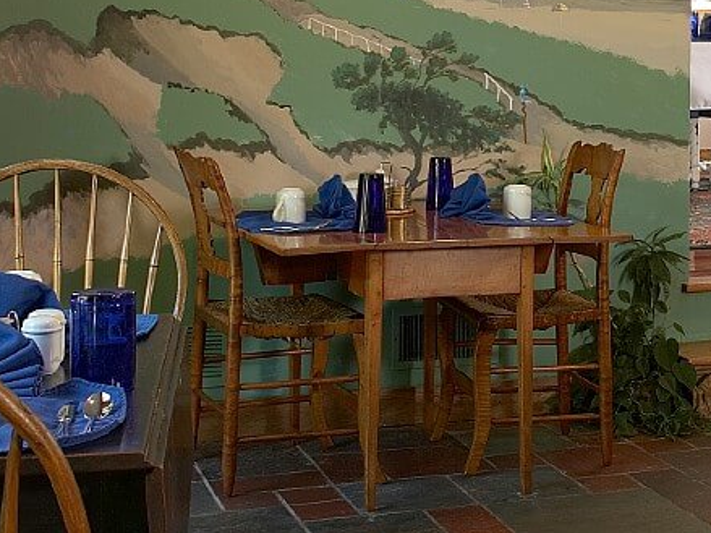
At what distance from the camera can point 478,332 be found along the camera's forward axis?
4.64 metres

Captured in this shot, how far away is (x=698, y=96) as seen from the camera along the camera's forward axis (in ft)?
29.8

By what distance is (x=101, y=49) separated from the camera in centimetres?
513

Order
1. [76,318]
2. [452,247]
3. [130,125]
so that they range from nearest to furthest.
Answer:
[76,318] < [452,247] < [130,125]

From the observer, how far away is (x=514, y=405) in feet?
17.3

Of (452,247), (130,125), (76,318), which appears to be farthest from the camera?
(130,125)

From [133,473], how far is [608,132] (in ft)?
11.9

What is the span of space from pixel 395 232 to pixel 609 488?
86cm

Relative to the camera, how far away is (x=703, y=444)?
497cm

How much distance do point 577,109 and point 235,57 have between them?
1.07 metres

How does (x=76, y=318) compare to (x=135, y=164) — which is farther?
(x=135, y=164)

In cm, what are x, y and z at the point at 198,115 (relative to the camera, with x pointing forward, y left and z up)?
(520, 45, 44)

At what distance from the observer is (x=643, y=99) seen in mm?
5469

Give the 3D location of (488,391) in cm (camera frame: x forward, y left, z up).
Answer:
(449, -34, -32)

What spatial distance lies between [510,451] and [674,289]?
2.97 feet

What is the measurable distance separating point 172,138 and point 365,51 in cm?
62

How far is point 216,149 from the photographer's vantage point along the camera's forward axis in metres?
5.23

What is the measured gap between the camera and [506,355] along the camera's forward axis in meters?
5.37

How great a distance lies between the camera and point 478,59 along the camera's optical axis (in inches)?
210

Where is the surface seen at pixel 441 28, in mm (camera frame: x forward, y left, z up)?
(5285, -260, 722)

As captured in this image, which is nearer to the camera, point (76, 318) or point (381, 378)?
point (76, 318)

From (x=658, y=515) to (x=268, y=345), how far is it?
1477mm
